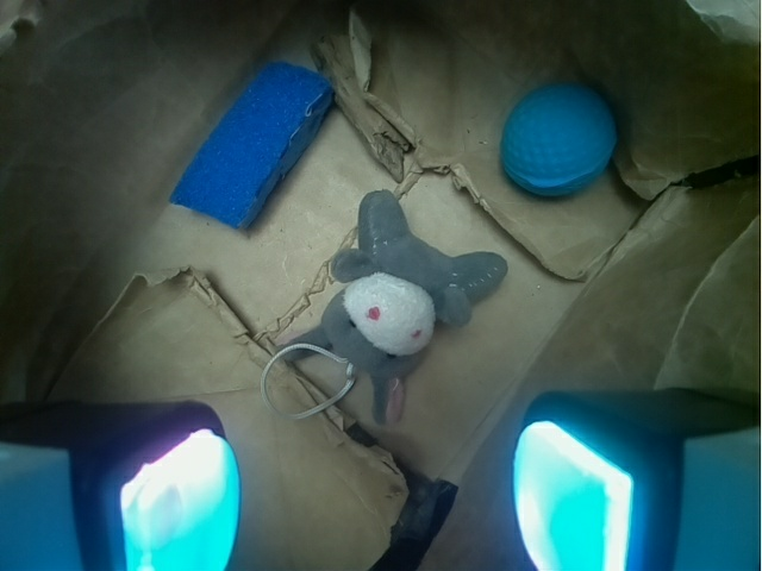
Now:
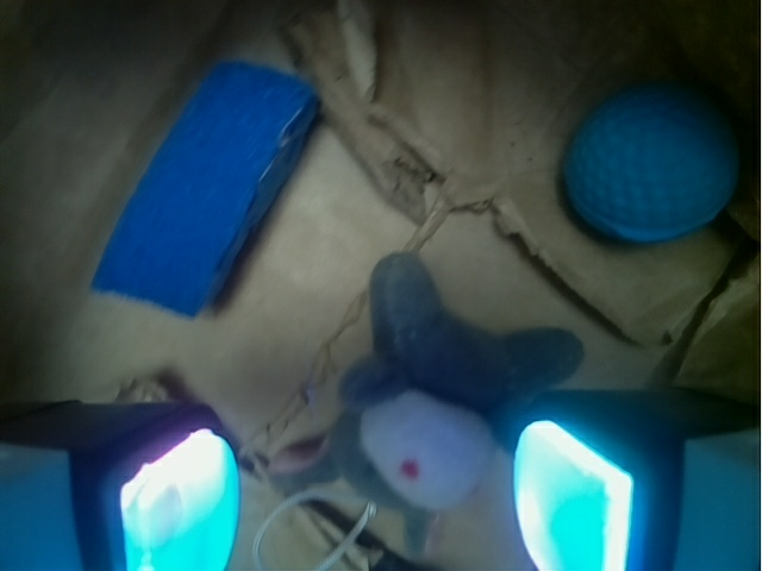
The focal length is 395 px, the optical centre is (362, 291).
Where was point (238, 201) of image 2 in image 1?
[275, 149]
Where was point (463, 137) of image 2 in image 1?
[432, 122]
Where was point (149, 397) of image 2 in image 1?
[197, 286]
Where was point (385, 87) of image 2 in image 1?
[377, 84]
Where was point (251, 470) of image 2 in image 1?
[263, 347]
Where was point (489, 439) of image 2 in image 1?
[428, 303]
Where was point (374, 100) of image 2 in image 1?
[369, 90]
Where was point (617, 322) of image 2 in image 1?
[538, 256]
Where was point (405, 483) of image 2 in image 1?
[370, 324]
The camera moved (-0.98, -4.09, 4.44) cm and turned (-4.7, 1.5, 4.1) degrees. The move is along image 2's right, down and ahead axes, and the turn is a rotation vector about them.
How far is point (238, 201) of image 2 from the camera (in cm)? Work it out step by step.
Same point in image 1: (275, 149)
Lens distortion: small
With the camera's turn undone = (275, 149) rotated by (4.7, -1.5, -4.1) degrees = (249, 117)
Shift in y = 117 − 201 = -84 px
Pixels from centre = 117 − 291 = -174 px
Depth = (focal length × move down − pixels from centre × move ahead) ÷ shift = (395 × (-4.09) − (-174) × 4.44) ÷ (-84) = (-1615.55 − (-772.56)) ÷ (-84) = -842.99 ÷ (-84) = 10.0 cm
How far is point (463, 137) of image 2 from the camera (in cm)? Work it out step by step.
Same point in image 1: (432, 122)
Lens distortion: small
With the camera's turn undone = (432, 122) rotated by (4.7, -1.5, -4.1) degrees = (410, 79)
Shift in y = 79 − 137 = -58 px
Pixels from centre = 79 − 291 = -212 px
Depth = (focal length × move down − pixels from centre × move ahead) ÷ shift = (395 × (-4.09) − (-212) × 4.44) ÷ (-58) = (-1615.55 − (-941.28)) ÷ (-58) = -674.27 ÷ (-58) = 11.6 cm
